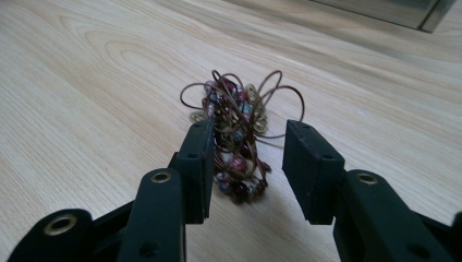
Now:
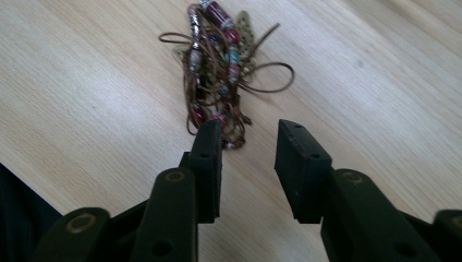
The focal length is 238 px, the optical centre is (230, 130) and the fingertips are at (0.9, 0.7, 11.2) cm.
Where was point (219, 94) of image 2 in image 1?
[235, 138]
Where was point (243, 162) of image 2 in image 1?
[268, 213]
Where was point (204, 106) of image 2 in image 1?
[221, 153]
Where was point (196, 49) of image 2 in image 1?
[212, 101]
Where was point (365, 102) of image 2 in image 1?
[380, 141]
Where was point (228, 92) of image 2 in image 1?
[243, 136]
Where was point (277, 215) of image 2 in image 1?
out of view
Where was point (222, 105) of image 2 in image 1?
[239, 150]
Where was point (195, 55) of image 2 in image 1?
[211, 105]
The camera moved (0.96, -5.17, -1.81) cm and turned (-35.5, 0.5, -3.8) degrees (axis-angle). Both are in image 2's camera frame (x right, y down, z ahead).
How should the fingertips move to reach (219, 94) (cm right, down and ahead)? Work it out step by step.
In image 1: (235, 138)
Lens distortion: small
Corrected for the turn = (235, 138) rotated by (35.5, -0.5, 3.8) degrees = (239, -27)
Parallax in y = -27 - 94 = -121 px
Pixels from centre = -27 - 130 = -157 px
Depth = (focal length * move down - pixels from centre * move ahead) / parallax = (238 * (-5.17) - (-157) * (-1.81)) / (-121) = (-1230.46 - 284.17) / (-121) = -1514.63 / (-121) = 12.5 cm
Right of the camera = (x - centre x) * depth / focal length = (219 - 230) * 12.5 / 238 = -0.6 cm
Down from the camera = (y - centre y) * depth / focal length = (94 - 130) * 12.5 / 238 = -1.9 cm
Offset = (right, down, depth) - fingertips = (-0.6, -1.9, 12.5) - (0.9, 0.7, 11.2) = (-1.5, -2.6, 1.3) cm
Would the fingertips close on that exact spot? no
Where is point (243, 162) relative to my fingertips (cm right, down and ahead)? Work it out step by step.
In image 1: (268, 213)
Lens distortion: small
Corrected for the turn = (268, 213) rotated by (35.5, -0.5, 3.8) degrees = (265, 63)
Parallax in y = 63 - 162 = -99 px
Pixels from centre = 63 - 130 = -67 px
Depth = (focal length * move down - pixels from centre * move ahead) / parallax = (238 * (-5.17) - (-67) * (-1.81)) / (-99) = (-1230.46 - 121.27) / (-99) = -1351.73 / (-99) = 13.7 cm
Right of the camera = (x - centre x) * depth / focal length = (243 - 230) * 13.7 / 238 = 0.7 cm
Down from the camera = (y - centre y) * depth / focal length = (162 - 130) * 13.7 / 238 = 1.8 cm
Offset = (right, down, depth) - fingertips = (0.7, 1.8, 13.7) - (0.9, 0.7, 11.2) = (-0.2, 1.1, 2.5) cm
Would the fingertips close on that exact spot? no
